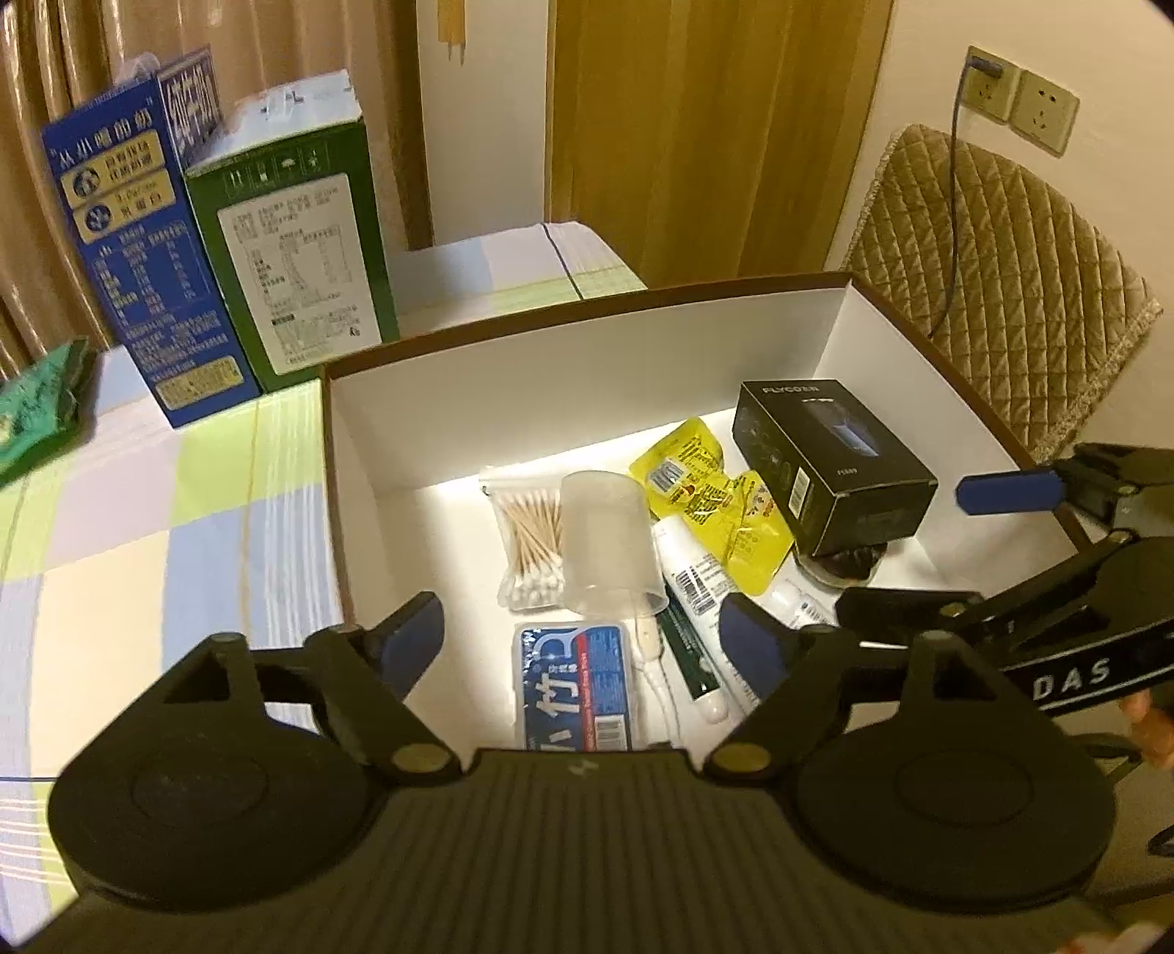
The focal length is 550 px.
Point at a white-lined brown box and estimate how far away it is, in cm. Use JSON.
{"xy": [588, 354], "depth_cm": 30.6}
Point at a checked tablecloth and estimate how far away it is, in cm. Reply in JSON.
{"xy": [147, 514], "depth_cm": 31.4}
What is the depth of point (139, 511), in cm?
31.5
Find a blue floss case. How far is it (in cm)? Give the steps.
Location: (574, 687)
Endpoints: (516, 688), (629, 688)
Span in pixels = 629 − 516 = 113 px
True span ≈ 5.2 cm
Depth = focal length × true span / span in pixels = 550 × 5.2 / 113 = 25.3 cm
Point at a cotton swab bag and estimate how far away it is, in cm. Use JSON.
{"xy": [524, 544], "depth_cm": 29.8}
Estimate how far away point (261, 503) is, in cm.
33.0
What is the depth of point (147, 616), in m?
0.267
